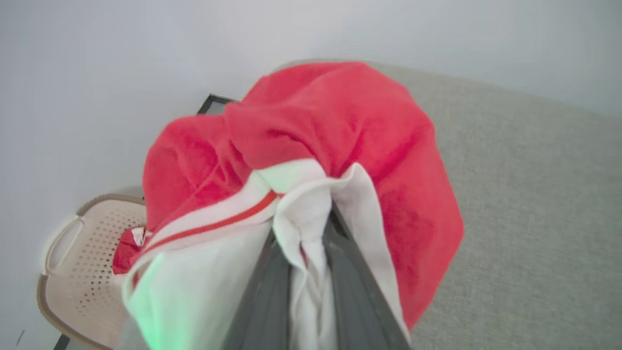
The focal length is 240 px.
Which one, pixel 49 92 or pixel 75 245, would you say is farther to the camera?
pixel 75 245

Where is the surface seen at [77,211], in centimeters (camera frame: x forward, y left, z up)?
(45.3, 46.2, -4.8)

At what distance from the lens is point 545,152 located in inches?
8.56

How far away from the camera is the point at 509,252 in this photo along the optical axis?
0.18 meters

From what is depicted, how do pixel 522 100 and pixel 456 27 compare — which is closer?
pixel 522 100

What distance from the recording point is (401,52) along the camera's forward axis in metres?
0.41

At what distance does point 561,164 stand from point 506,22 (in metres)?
0.23

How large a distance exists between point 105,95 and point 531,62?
0.73m

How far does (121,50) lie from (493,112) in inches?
24.11

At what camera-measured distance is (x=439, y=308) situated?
0.17 m

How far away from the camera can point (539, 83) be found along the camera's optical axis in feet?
1.18

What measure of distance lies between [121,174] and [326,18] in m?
0.54

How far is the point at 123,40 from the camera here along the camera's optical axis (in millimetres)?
431

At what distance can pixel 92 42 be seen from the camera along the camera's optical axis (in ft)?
1.26

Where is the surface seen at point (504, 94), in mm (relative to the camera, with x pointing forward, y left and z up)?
(261, -220, 106)

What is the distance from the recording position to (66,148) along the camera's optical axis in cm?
40.0
